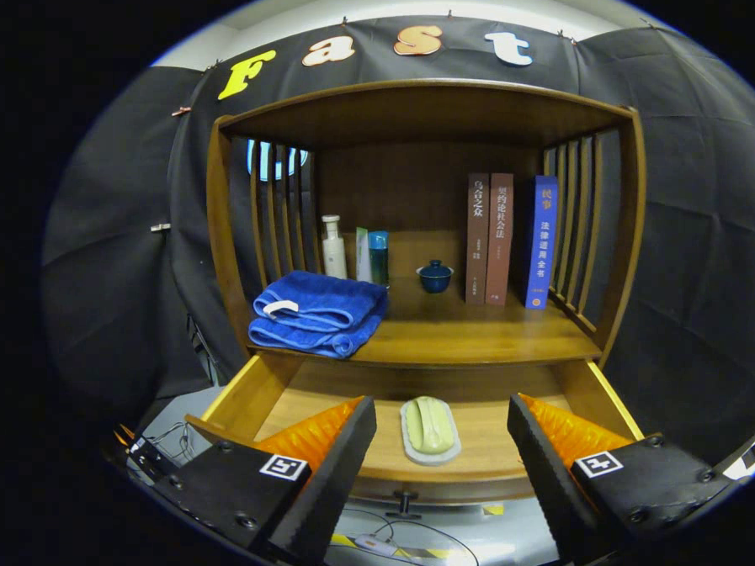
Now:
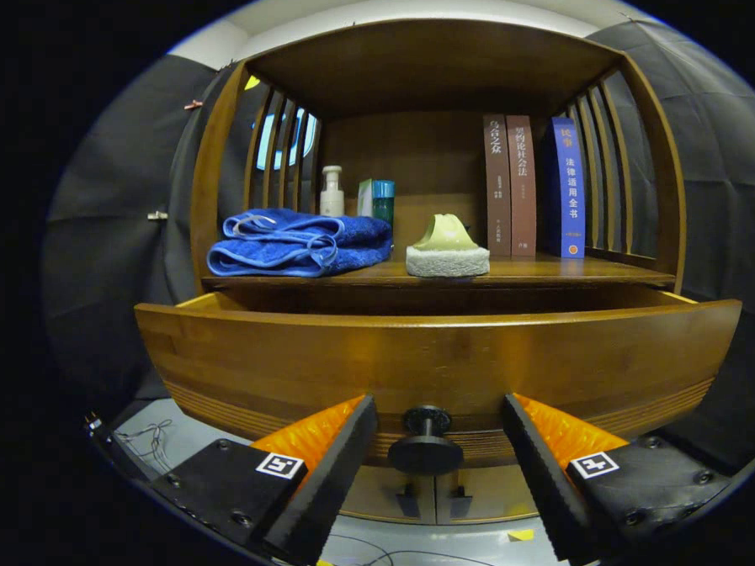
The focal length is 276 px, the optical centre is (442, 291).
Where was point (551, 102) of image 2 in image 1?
[544, 138]
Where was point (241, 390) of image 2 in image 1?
hidden
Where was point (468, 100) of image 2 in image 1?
[458, 136]
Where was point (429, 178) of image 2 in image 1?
[419, 216]
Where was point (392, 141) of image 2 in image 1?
[384, 177]
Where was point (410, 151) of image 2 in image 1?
[401, 188]
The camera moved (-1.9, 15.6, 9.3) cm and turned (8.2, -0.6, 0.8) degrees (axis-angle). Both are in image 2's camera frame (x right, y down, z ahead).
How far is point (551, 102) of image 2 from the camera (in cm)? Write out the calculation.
Same point in image 1: (544, 138)
Lens distortion: too large to triangulate
Depth ≈ 39.3 cm
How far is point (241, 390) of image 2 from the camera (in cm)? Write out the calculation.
Same point in image 1: hidden, so can't triangulate
Depth ≈ 14.0 cm
